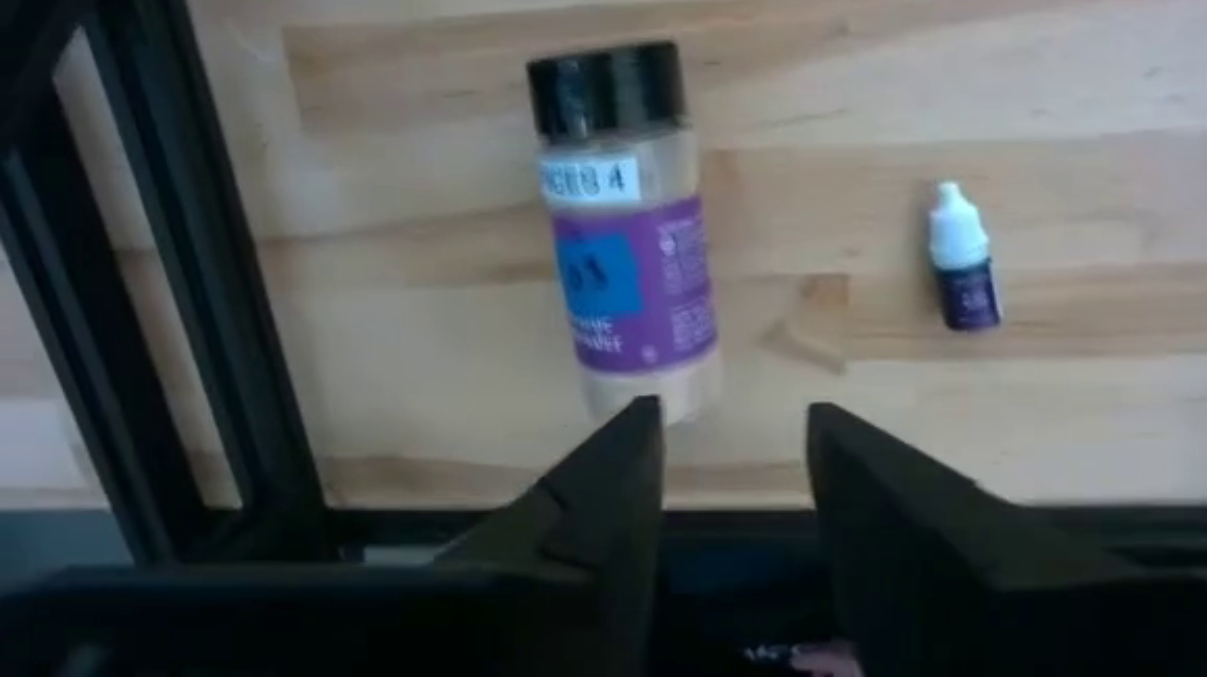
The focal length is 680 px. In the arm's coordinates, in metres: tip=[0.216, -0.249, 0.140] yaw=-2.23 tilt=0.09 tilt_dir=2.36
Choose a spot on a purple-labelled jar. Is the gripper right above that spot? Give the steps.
Purple-labelled jar: at (618, 236)
Spot straight below the gripper: (709, 200)
Gap right in the image ≈ -0.027 m
Gap up in the image ≈ 0.003 m
Image right, in the arm's axes = (cos(yaw), sin(yaw)) = (cos(-2.23), sin(-2.23)) = (-0.612, -0.790)
Image up, in the arm's axes = (-sin(yaw), cos(yaw)) = (0.790, -0.612)
Move = gap right * image right + gap up * image up = -0.027 * (-0.612, -0.790) + 0.003 * (0.790, -0.612) = (0.019, 0.019) m
New position = tip + move = (0.216, -0.249) + (0.019, 0.019) = (0.235, -0.230) m
Length of the move = sqrt(0.019^2 + 0.019^2) = 0.027 m
Lined up (within 0.02 m)? 0.027 >= 0.02, so no
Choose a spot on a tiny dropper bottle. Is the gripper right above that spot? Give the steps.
Tiny dropper bottle: at (959, 259)
Spot straight below the gripper: (709, 200)
Gap right in the image ≈ 0.078 m
Gap up in the image ≈ -0.013 m
Image right, in the arm's axes = (cos(yaw), sin(yaw)) = (cos(-2.23), sin(-2.23)) = (-0.612, -0.790)
Image up, in the arm's axes = (-sin(yaw), cos(yaw)) = (0.790, -0.612)
Move = gap right * image right + gap up * image up = 0.078 * (-0.612, -0.790) + (-0.013) * (0.790, -0.612) = (-0.058, -0.054) m
New position = tip + move = (0.216, -0.249) + (-0.058, -0.054) = (0.158, -0.303) m
Length of the move = sqrt((-0.058)^2 + (-0.054)^2) = 0.079 m
Lined up (within 0.02 m)? 0.079 >= 0.02, so no
